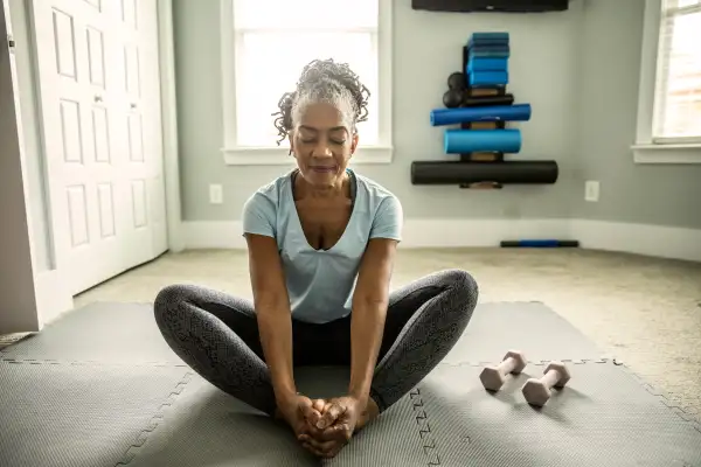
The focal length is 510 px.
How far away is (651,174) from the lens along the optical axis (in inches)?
116

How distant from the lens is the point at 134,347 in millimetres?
1549

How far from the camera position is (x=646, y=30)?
2.84 m

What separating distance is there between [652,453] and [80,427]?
1119 millimetres

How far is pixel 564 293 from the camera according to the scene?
2.16 m

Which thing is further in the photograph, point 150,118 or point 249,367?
point 150,118

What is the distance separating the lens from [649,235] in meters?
2.97

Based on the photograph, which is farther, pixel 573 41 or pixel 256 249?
pixel 573 41

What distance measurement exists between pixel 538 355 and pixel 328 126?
0.93 metres

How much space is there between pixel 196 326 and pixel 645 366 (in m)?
1.17

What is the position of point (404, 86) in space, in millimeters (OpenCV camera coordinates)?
(338, -911, 3188)

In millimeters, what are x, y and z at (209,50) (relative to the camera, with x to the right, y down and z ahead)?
(-863, -1121, 3145)

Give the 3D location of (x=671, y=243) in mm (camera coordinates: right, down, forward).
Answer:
(1798, 56, 2875)

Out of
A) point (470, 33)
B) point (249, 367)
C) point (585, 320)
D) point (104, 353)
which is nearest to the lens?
point (249, 367)

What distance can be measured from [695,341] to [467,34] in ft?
7.34

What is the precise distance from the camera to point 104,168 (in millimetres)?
2387

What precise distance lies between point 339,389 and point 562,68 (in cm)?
276

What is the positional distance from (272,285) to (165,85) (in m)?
2.42

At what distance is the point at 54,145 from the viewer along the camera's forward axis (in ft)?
6.35

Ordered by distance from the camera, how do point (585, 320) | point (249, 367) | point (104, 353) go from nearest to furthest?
point (249, 367) < point (104, 353) < point (585, 320)

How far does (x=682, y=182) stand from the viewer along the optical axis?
9.24ft

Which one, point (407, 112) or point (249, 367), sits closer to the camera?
point (249, 367)

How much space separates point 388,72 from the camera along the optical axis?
3.14 meters
